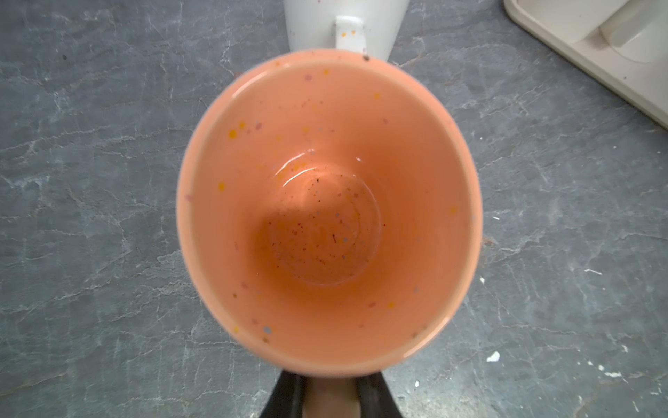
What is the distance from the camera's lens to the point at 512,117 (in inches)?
9.02

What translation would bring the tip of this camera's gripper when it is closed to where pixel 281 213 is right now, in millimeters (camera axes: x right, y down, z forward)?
(-27, -51, 34)

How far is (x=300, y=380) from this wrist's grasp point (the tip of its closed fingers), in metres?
0.026

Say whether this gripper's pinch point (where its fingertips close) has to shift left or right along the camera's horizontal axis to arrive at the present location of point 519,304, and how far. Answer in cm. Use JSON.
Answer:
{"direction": "right", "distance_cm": 15.6}

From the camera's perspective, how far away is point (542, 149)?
0.735ft

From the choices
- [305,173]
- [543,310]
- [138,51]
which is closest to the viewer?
[305,173]

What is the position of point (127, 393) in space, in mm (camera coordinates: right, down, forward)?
(-141, 116, 161)

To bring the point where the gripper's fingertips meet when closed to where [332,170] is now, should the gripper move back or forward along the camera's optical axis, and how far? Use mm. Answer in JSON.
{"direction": "forward", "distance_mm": 37}

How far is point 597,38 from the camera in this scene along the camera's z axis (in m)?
0.252

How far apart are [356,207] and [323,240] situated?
25 millimetres

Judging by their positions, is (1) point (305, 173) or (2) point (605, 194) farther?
(2) point (605, 194)

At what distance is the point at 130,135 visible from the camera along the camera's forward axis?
19.9cm

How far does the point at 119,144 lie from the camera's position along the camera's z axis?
197mm

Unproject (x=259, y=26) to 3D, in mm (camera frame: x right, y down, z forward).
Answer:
(-71, -172, 230)

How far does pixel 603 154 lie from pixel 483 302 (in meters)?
0.190

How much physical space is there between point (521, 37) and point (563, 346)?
0.284 m

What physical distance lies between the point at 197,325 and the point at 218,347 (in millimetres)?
22

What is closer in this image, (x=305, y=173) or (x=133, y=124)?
(x=305, y=173)

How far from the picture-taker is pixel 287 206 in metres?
0.129

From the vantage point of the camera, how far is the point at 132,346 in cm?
16.7

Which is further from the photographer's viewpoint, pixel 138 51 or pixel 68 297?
pixel 138 51

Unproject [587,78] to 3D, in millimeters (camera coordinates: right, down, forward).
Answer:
(268, -132, 245)

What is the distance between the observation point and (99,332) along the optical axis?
0.549 feet

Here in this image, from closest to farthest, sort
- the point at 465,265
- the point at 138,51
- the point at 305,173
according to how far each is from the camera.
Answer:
the point at 465,265 < the point at 305,173 < the point at 138,51

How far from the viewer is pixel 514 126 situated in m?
0.227

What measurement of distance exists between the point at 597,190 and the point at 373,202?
0.243 meters

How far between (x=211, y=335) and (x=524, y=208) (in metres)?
0.279
